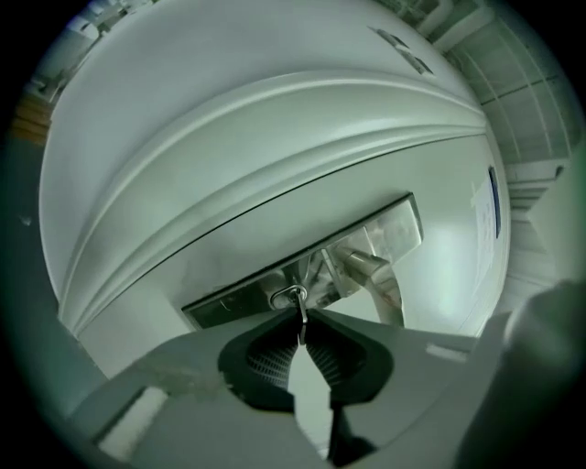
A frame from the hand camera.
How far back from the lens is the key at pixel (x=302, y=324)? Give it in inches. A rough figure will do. 4 inches.
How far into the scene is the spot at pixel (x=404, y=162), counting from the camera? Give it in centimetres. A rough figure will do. 14 centimetres, roughly.
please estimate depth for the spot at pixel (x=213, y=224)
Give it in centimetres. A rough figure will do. Depth: 12 centimetres.
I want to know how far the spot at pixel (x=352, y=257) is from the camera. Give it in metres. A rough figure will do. It's 0.13 metres away.
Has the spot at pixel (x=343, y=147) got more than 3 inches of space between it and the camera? Yes.
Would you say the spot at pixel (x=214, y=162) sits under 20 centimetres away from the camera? Yes.
